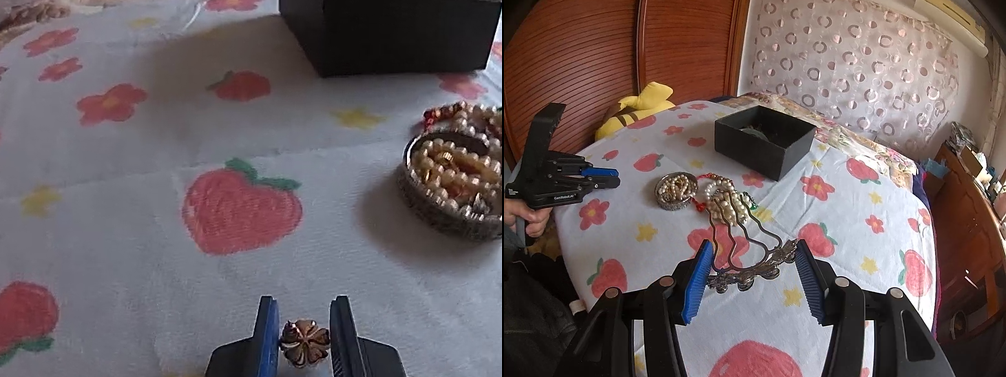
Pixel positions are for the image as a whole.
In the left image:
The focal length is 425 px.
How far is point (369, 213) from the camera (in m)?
0.172
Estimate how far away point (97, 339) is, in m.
0.124
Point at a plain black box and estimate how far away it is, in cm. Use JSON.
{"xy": [395, 25], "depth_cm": 23.5}
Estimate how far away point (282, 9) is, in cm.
32.0
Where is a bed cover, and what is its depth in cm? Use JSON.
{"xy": [140, 175], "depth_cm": 18.1}
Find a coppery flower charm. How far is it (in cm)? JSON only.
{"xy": [306, 341], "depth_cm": 12.1}
